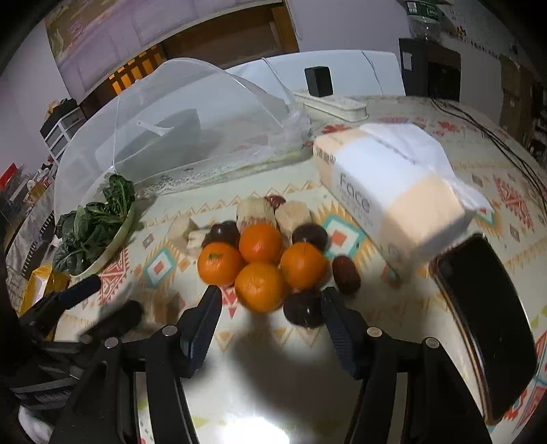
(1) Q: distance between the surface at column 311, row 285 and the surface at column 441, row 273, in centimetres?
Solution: I get 10.1 cm.
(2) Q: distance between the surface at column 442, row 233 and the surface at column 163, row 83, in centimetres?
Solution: I get 42.4 cm.
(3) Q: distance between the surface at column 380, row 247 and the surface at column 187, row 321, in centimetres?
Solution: I get 13.6 cm.
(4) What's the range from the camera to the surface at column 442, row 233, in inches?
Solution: That's 3.8 in.
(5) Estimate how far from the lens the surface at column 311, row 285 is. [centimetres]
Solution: I'd say 13.3 cm.
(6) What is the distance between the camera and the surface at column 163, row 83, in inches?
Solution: Estimated at 10.1 in.
